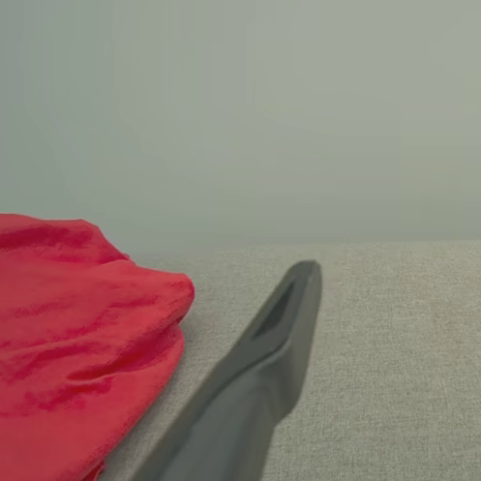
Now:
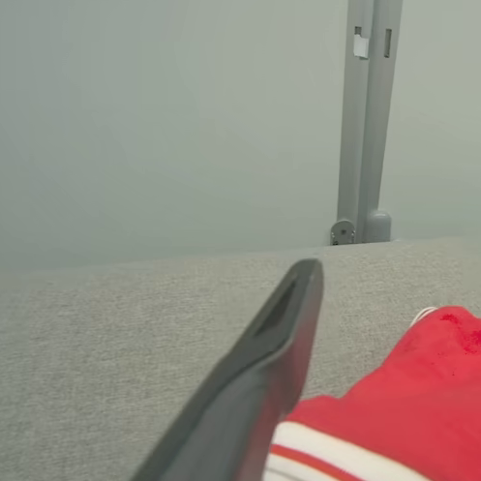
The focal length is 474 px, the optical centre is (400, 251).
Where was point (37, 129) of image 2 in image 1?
[283, 150]
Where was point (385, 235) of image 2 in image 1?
out of view
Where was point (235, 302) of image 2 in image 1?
[448, 268]
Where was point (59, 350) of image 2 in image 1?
[349, 288]
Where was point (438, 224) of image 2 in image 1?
out of view
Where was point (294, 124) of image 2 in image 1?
[465, 144]
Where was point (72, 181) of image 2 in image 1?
[301, 188]
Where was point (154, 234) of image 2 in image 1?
[352, 230]
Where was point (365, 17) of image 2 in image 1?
out of view
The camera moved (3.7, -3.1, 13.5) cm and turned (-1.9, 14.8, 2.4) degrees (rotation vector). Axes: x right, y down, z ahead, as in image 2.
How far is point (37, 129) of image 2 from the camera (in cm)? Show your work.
In image 1: (283, 150)
Lens distortion: too large to triangulate
Depth ~ 50.8 cm
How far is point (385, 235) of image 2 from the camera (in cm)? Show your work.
In image 1: out of view, so can't triangulate
Depth ~ 74.2 cm
